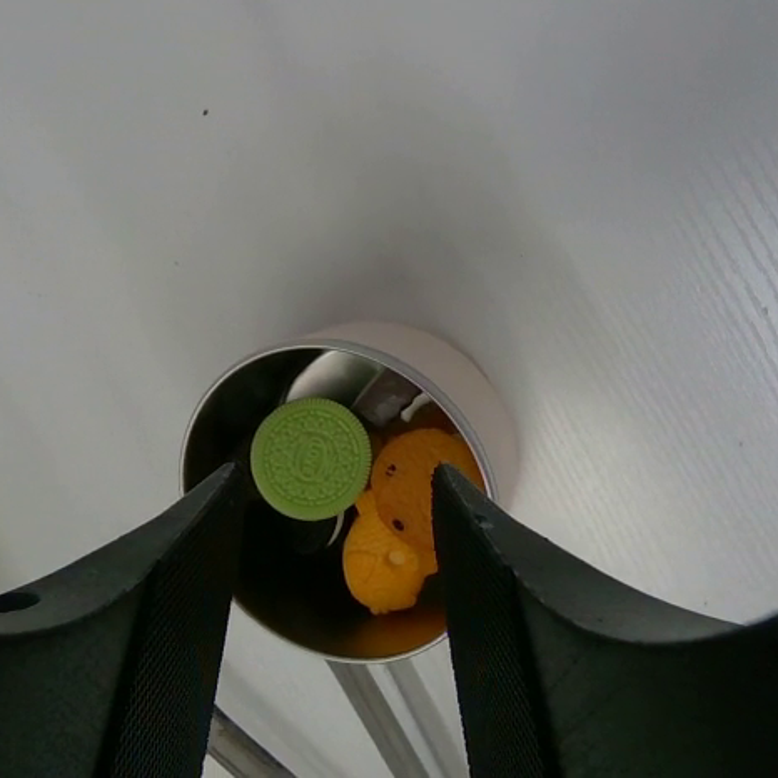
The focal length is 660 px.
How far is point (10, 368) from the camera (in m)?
0.346
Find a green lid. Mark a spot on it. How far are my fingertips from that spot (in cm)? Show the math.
Where the fingertips would meet: pixel (334, 471), depth ≈ 14.9 cm
Green lid: pixel (311, 456), depth ≈ 23.8 cm
Ahead = object depth - fingertip depth = 23.8 - 14.9 = 8.9 cm
Right of the fingertips ≈ -1.0 cm
Down from the fingertips ≈ 0.7 cm
Straight-line distance = √(ahead² + right² + down²) = √(8.9² + (-1.0)² + 0.7²) = 9.0 cm
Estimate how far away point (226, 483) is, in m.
0.130
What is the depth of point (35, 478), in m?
0.357
